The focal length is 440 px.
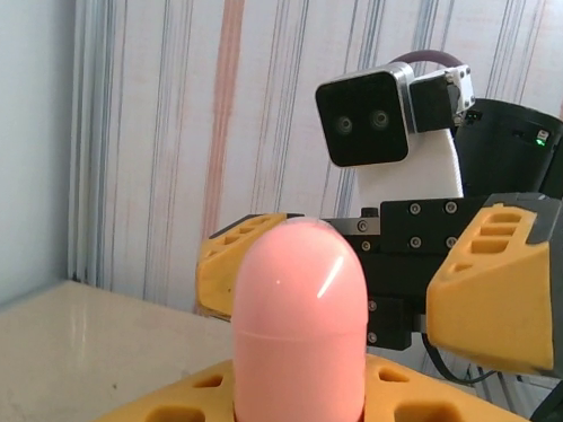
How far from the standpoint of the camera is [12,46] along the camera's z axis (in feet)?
2.313

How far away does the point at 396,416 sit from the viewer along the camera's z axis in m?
0.066

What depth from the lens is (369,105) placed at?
193 mm

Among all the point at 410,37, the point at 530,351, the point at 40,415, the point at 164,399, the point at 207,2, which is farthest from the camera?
the point at 207,2

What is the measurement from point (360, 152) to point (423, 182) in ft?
0.107

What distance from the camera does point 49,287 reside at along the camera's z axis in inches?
30.69

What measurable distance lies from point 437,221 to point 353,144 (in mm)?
51

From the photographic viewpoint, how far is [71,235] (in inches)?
33.35

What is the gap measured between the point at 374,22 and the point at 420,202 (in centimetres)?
55.2

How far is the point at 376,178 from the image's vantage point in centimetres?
21.4

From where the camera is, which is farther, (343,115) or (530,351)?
(343,115)

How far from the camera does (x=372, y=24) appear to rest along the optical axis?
2.168 feet

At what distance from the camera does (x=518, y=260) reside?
4.45 inches

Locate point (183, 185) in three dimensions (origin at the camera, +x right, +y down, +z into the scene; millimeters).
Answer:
(-174, -45, 788)

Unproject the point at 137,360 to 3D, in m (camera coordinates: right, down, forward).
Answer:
(-0.195, 0.202, 0.595)

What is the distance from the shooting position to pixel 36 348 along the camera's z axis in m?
0.592

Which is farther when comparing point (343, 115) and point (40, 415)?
point (40, 415)

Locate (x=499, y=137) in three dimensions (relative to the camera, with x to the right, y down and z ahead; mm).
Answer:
(121, -41, 241)

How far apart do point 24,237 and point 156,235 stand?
0.236 metres

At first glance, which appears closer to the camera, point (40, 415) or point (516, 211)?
point (516, 211)

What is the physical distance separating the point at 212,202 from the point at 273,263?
72.4 cm

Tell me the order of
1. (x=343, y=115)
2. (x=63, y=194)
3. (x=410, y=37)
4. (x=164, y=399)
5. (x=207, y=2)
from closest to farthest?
(x=164, y=399)
(x=343, y=115)
(x=410, y=37)
(x=207, y=2)
(x=63, y=194)

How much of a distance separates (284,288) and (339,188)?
2.171 ft
